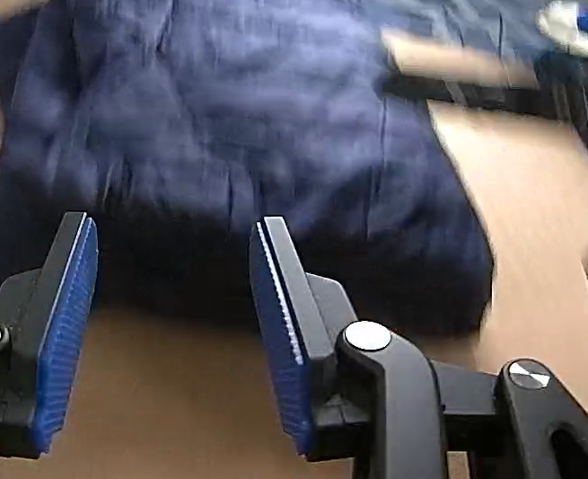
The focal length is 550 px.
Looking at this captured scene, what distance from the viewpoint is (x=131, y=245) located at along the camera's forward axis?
0.242m

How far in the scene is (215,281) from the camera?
10.18 inches

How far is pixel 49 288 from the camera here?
88 mm

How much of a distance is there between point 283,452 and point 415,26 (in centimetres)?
62.5

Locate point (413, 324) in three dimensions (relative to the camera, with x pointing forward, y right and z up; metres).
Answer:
(0.309, 0.068, -0.050)

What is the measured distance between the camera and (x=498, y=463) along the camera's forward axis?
0.073 metres

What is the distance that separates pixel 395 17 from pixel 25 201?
609 millimetres

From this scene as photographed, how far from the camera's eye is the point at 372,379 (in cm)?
8.1

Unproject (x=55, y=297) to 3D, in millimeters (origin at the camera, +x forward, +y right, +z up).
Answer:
(86, -38, -11)

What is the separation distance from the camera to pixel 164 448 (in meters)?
0.218

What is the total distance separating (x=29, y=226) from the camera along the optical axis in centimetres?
22.9

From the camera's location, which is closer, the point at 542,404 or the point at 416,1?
the point at 542,404

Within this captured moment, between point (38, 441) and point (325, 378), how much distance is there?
0.042m

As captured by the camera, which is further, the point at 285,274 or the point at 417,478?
the point at 285,274

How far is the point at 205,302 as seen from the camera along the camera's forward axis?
26.2 cm

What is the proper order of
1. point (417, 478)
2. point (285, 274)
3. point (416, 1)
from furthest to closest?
point (416, 1), point (285, 274), point (417, 478)

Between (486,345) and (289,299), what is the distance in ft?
0.874

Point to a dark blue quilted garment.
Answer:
(222,117)
